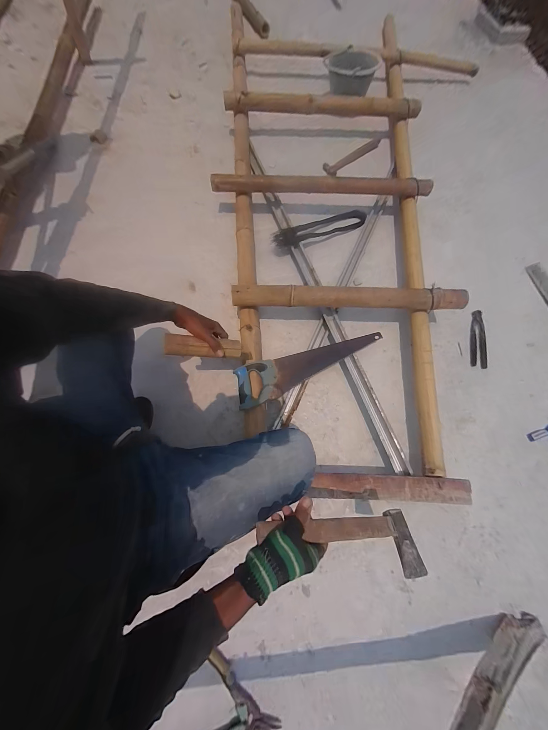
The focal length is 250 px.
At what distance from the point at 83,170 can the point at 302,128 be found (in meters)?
1.038

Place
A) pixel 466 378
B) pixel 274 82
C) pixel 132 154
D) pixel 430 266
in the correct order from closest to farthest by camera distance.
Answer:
pixel 466 378, pixel 430 266, pixel 132 154, pixel 274 82

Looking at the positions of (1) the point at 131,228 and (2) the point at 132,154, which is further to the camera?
(2) the point at 132,154

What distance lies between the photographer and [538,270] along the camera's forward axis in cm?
93.3

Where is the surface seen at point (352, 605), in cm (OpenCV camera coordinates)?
(20.2, 62.2, 63.8)

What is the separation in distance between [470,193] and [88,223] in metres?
1.659

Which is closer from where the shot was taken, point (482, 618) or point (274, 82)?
point (482, 618)

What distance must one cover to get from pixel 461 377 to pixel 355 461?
0.473 meters

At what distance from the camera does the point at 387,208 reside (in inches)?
40.74

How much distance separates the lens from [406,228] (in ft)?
3.082

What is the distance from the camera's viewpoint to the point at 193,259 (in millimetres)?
998

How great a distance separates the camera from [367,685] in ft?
1.902

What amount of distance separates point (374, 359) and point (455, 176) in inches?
39.10

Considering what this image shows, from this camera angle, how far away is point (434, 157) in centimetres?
118.6

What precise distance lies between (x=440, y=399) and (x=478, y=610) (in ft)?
1.792

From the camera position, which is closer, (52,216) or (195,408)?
(195,408)

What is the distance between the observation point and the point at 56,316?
0.429m

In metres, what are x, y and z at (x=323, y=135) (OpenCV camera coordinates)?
(0.247, -1.138, 1.224)

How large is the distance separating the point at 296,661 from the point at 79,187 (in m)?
1.851

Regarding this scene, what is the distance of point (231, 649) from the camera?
60.2 centimetres

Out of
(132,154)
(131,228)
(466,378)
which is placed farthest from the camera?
(132,154)

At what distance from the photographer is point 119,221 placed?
1.065 meters

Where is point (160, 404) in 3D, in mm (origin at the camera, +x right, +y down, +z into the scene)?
(-356, 125, 776)
